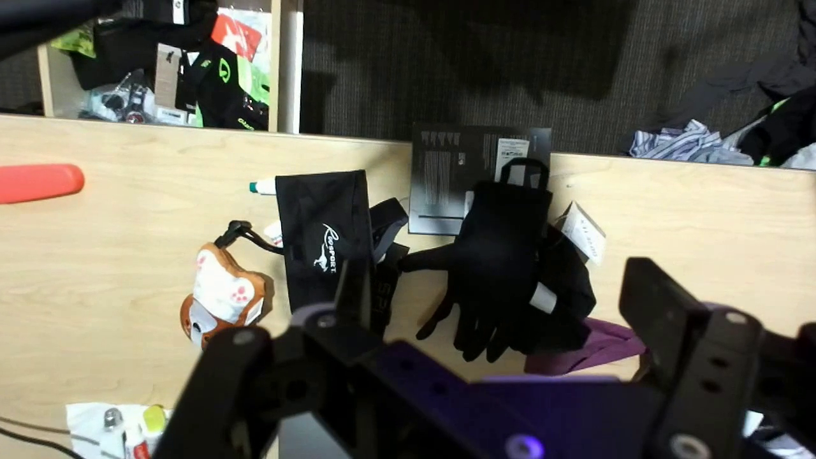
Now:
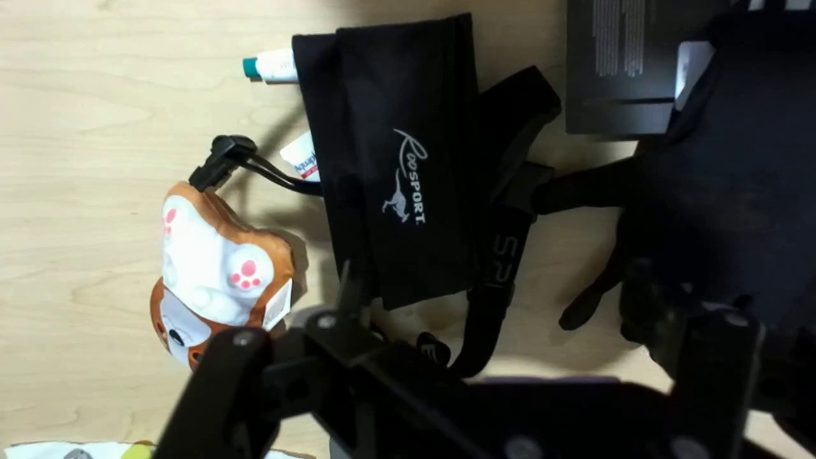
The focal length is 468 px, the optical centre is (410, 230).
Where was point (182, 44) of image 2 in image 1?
[218, 172]
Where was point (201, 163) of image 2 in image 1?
[222, 234]
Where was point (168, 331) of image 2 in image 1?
[192, 324]
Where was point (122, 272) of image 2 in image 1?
[164, 291]
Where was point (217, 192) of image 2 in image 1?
[227, 249]
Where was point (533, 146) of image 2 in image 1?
[396, 236]
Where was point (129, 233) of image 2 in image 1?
[173, 268]
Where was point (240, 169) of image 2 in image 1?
[241, 238]
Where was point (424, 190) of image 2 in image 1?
[336, 255]
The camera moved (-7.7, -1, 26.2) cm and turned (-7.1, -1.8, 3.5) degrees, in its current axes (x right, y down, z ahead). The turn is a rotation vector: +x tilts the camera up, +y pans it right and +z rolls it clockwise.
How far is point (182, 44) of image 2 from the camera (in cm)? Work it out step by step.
Same point in image 1: (218, 172)
Lens distortion: small
With the camera's turn undone = (218, 172) rotated by (7.1, 1.8, -3.5) degrees = (226, 125)
Shift in y = 125 - 44 = 81 px
Pixels from centre = 125 - 230 = -105 px
Depth = (focal length · move down - pixels from centre · move ahead) / shift = (468 · (-1) - (-105) · 26.2) / 81 = (-468 - (-2751)) / 81 = 2283 / 81 = 28.2 cm
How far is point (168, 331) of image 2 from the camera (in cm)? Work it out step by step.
Same point in image 1: (192, 324)
Lens distortion: small
With the camera's turn undone = (192, 324) rotated by (7.1, 1.8, -3.5) degrees = (218, 276)
Shift in y = 276 - 331 = -55 px
Pixels from centre = 276 - 230 = 46 px
Depth = (focal length · move down - pixels from centre · move ahead) / shift = (468 · (-1) - 46 · 26.2) / (-55) = (-468 - 1205.2) / (-55) = -1673.2 / (-55) = 30.4 cm
